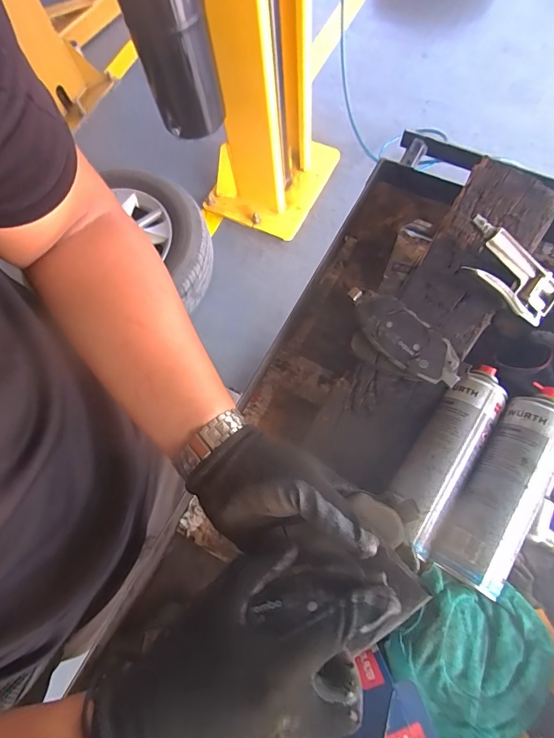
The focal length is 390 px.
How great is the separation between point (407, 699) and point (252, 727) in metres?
0.181

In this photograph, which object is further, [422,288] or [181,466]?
[422,288]

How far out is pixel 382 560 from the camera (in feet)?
0.885

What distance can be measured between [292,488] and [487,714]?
32.2cm

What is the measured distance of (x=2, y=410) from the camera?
0.226 m

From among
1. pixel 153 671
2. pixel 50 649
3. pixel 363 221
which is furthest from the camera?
pixel 363 221

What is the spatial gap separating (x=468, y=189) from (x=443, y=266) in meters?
0.107

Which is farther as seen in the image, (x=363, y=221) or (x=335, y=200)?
(x=335, y=200)

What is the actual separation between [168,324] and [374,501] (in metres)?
0.206

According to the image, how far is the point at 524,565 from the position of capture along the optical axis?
1.299ft

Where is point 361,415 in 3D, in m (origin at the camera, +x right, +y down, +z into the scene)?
(0.093, 0.052, 0.430)

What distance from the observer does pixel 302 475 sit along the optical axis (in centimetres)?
26.9

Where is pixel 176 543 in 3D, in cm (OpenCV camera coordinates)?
(-11.6, 20.2, 45.1)

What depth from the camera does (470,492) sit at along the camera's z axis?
386 millimetres

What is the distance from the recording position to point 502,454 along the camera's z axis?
1.275 ft

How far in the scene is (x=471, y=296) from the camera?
1.488 feet

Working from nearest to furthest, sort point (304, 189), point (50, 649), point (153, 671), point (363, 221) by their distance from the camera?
point (153, 671) → point (50, 649) → point (363, 221) → point (304, 189)

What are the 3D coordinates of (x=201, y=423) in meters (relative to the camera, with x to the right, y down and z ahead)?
(-0.057, 0.041, 0.293)

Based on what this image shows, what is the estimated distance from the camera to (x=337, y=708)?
0.227 m

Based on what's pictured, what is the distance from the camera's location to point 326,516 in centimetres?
26.3

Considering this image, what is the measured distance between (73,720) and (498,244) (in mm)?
517

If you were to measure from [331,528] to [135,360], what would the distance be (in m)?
0.187

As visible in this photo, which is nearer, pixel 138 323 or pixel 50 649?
pixel 138 323
